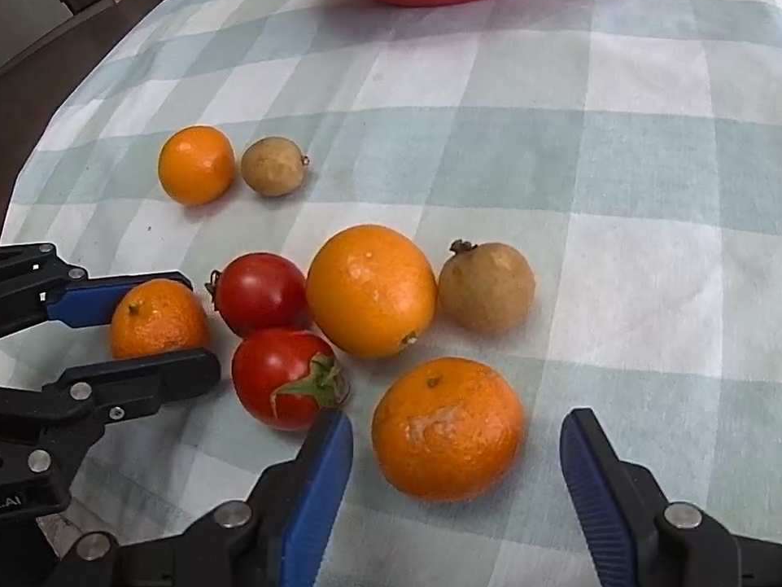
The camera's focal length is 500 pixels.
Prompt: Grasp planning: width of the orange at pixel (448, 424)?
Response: 36 mm

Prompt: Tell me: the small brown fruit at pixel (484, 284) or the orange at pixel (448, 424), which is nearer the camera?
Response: The orange

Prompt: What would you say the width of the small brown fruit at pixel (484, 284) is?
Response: 27 mm

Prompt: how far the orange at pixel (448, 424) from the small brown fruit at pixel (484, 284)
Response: 41 mm

